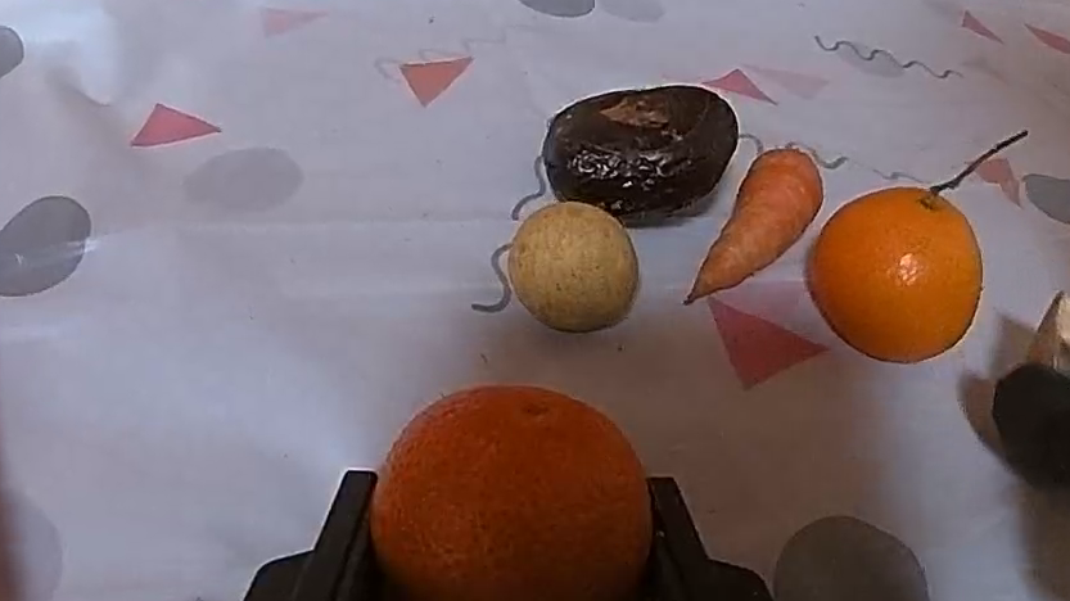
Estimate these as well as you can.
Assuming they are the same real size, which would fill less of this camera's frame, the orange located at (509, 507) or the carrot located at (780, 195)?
the carrot
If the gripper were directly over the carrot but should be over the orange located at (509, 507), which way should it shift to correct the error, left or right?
left
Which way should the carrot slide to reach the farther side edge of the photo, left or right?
left
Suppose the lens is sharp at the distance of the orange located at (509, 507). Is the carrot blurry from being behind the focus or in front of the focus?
behind the focus
